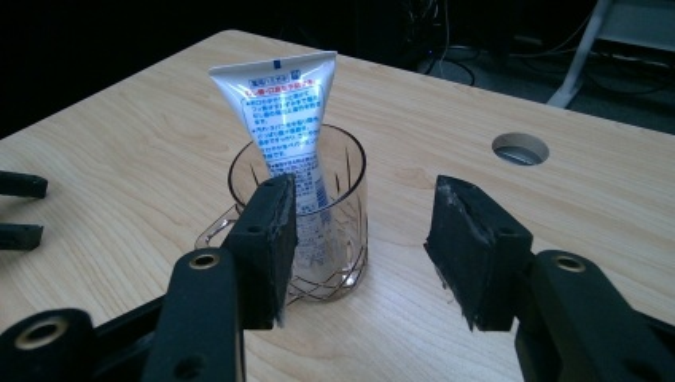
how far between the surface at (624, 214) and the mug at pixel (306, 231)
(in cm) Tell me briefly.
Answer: Straight-line distance, the surface at (624, 214) to the mug at pixel (306, 231): 25.2 cm.
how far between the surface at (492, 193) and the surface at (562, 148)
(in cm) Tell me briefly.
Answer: Straight-line distance, the surface at (492, 193) to the surface at (562, 148): 9.4 cm.
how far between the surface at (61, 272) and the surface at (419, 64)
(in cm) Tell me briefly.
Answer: Straight-line distance, the surface at (61, 272) to the surface at (419, 64): 179.6 cm.
